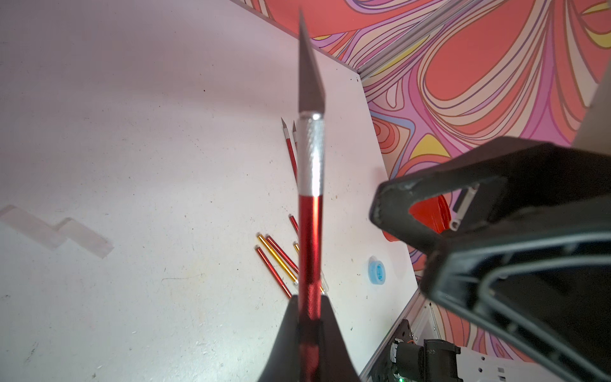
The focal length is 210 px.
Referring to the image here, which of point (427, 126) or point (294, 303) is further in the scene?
point (427, 126)

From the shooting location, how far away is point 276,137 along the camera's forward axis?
40.0 cm

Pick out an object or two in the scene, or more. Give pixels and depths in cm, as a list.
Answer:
- red carving knife (309,238): 6.7 cm

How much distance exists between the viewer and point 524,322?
0.213ft

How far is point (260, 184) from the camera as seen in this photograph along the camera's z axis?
349 mm

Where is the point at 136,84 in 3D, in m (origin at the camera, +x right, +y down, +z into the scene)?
(-0.205, -0.117, 0.257)

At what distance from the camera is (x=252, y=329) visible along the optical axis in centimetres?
28.4

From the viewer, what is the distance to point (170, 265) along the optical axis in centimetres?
23.8

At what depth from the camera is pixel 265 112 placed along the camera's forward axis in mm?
396

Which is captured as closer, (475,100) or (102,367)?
(102,367)

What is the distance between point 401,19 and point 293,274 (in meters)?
0.72

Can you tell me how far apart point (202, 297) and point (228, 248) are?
5.9 centimetres

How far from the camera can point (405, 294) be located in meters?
0.60

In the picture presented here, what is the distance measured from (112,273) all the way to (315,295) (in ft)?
0.77

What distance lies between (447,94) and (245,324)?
0.75 metres

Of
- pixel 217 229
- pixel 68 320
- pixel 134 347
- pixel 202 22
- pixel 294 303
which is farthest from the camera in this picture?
pixel 202 22

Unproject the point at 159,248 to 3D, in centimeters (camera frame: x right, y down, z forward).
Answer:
(-16.1, 6.3, 23.5)

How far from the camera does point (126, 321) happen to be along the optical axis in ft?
0.67
